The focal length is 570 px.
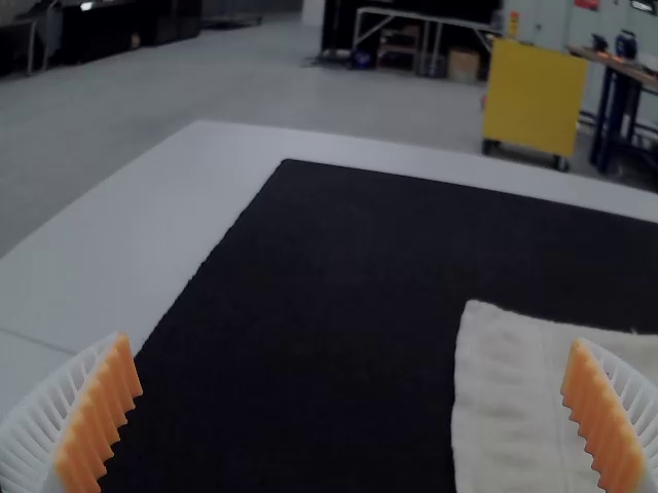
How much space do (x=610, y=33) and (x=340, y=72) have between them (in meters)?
3.882

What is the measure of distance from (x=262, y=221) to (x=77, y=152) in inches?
123.11

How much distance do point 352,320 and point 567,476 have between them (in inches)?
9.39

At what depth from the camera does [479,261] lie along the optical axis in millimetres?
632

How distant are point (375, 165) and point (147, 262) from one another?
480 millimetres

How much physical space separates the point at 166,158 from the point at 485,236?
0.520 m

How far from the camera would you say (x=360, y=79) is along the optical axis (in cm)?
590.0

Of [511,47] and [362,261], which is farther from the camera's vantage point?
[511,47]

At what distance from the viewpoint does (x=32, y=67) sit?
589.5cm

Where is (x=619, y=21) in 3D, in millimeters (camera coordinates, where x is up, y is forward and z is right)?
(3311, 6465, 3719)

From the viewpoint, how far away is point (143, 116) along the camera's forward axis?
4012 mm

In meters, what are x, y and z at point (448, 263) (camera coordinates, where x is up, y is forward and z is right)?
(-0.007, 0.620, 0.104)

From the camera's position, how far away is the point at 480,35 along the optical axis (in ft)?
21.826

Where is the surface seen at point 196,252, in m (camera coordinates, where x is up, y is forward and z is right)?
(0.005, 0.595, -0.170)

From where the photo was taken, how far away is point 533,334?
50.3cm

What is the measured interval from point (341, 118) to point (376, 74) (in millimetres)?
2339

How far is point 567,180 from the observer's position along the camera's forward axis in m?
1.022

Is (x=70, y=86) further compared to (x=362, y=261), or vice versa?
(x=70, y=86)

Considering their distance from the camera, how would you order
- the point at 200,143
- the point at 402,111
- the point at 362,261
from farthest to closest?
1. the point at 402,111
2. the point at 200,143
3. the point at 362,261

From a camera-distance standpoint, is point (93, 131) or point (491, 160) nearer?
point (491, 160)

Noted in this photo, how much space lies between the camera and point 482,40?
6.664m

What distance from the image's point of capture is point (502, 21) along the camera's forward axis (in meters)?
6.711

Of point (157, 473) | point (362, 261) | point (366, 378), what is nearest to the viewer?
point (157, 473)
